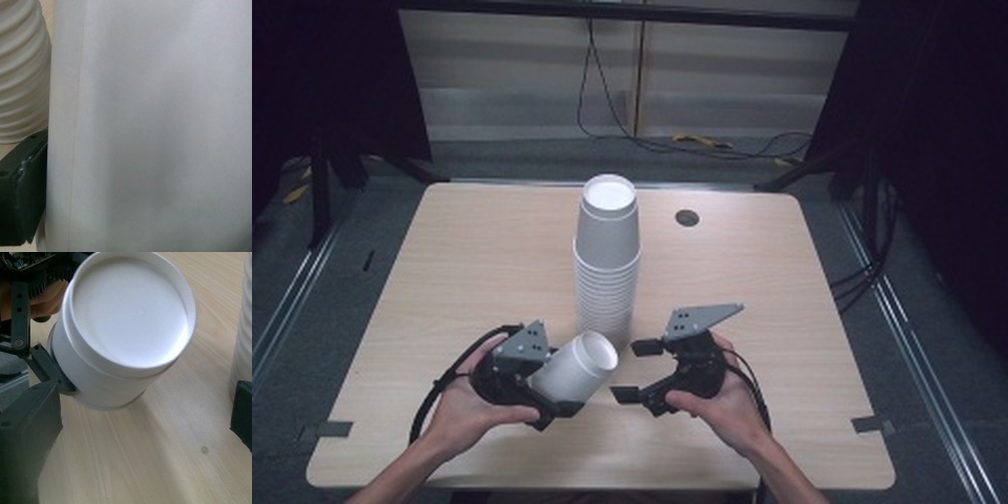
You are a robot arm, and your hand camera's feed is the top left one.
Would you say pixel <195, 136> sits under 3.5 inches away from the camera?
yes
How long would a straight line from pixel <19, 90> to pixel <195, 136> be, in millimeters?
Around 132 millimeters, point to point.
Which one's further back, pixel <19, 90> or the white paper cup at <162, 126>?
Looks like pixel <19, 90>.
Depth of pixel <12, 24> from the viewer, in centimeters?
11.6 centimeters from the camera.
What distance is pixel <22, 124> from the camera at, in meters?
Maybe 0.172 meters.
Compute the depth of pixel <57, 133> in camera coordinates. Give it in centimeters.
Maybe 6.1 centimeters.
